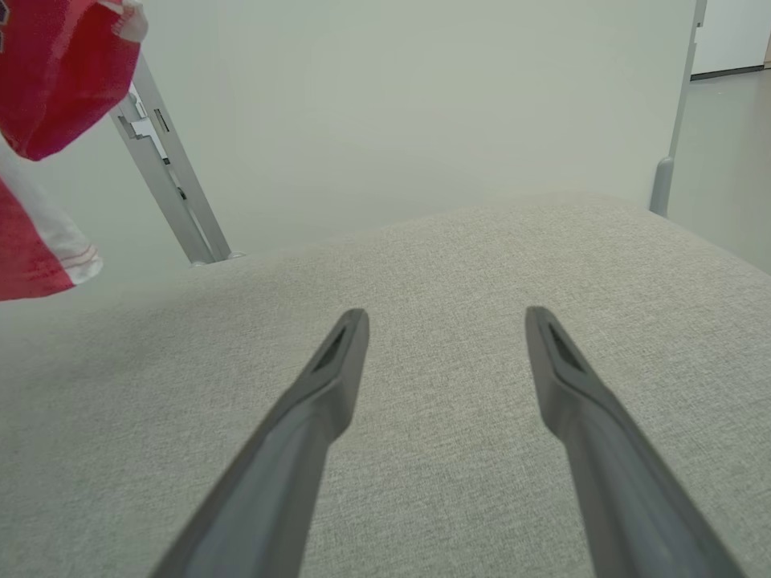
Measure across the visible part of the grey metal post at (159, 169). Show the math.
Physical size ≈ 8.1 cm
Endpoints: (142, 178), (186, 156)
Size in pixels = √((186 - 142)² + (178 - 156)²) = 49 px
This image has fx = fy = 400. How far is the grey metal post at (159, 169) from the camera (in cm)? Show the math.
Depth = focal length × physical size / size in pixels = 400 × 8.1 / 49 = 66.1 cm
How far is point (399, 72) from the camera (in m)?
0.648
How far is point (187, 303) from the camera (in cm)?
35.2
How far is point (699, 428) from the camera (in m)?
0.197
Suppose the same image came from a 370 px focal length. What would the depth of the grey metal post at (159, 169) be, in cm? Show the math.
Depth = focal length × physical size / size in pixels = 370 × 8.1 / 49 = 61.2 cm
